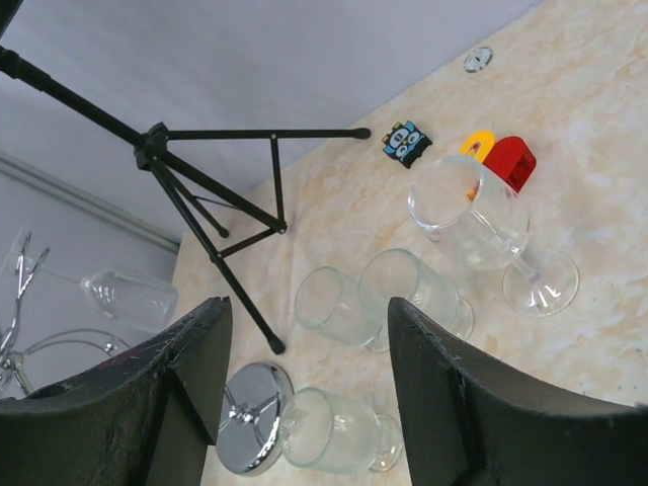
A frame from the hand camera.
Question: Work out whether the spot at (420, 402) or the spot at (476, 219) is the more distant one. Reply in plain English.
Answer: The spot at (476, 219) is further away.

Question: dist the spot at (218, 30) to the spot at (216, 83) in centimetres? Reply in plain English.
Answer: Best guess: 8.9 centimeters.

Question: What's the distance from my viewpoint to the spot at (353, 240) in centimetres? Reply in plain English.
Answer: It's 61.6 centimeters away.

Question: How far is the spot at (216, 83) from me, looking through this camera in centimetres? Reply in plain English.
Answer: Depth: 68.9 centimeters.

Question: Give me the range from the camera to the spot at (212, 276). I need it in centimetres. Reply in plain English.
Answer: 84.8 centimeters.

Question: Compute the depth of the spot at (393, 60) in camera coordinates. I need it in centimetres. Reply in plain English.
Answer: That's 64.4 centimeters.

Question: the depth at the spot at (218, 30) in centimetres? Reply in plain English.
Answer: The depth is 61.8 centimeters.

